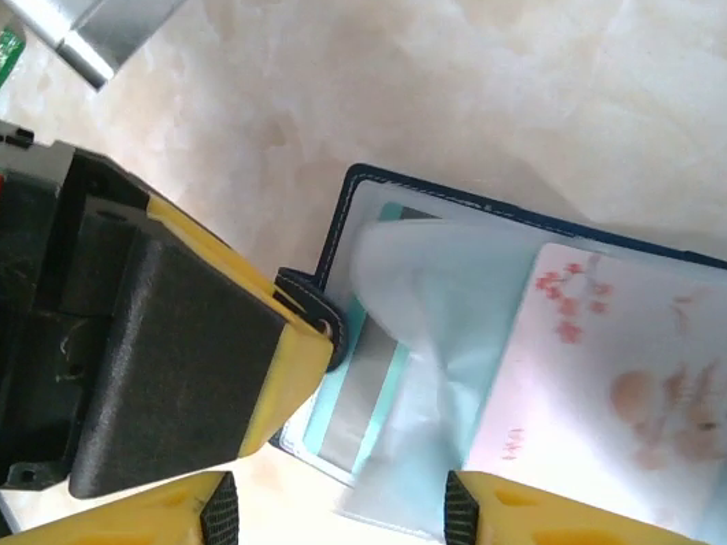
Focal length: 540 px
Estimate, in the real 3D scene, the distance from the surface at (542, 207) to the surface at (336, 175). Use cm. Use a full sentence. In the real scene, the surface at (542, 207) and the surface at (336, 175) are separated by 7.3 cm, point to point.
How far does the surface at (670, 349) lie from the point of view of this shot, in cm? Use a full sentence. The camera's distance to the surface at (670, 349) comes out to 13.0 cm.
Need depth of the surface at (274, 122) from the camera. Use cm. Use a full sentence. Measured from the camera, the surface at (274, 122) is 20.9 cm away.
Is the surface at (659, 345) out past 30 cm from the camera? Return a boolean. False
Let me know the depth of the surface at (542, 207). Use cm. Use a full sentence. From where the picture was taken, the surface at (542, 207) is about 15.9 cm away.
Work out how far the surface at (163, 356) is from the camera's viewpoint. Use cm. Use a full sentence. The z-distance from the camera to the surface at (163, 356) is 10.8 cm.
